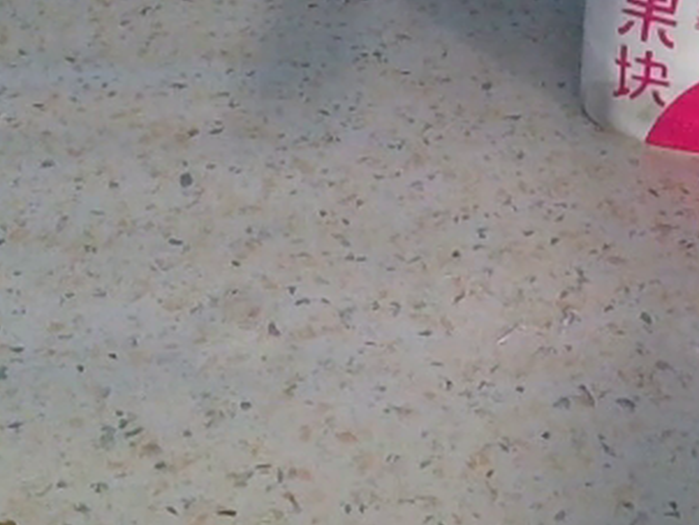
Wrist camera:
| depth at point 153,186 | 25 centimetres |
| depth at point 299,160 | 26 centimetres |
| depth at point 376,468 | 19 centimetres |
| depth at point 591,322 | 22 centimetres |
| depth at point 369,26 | 30 centimetres |
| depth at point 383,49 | 29 centimetres |
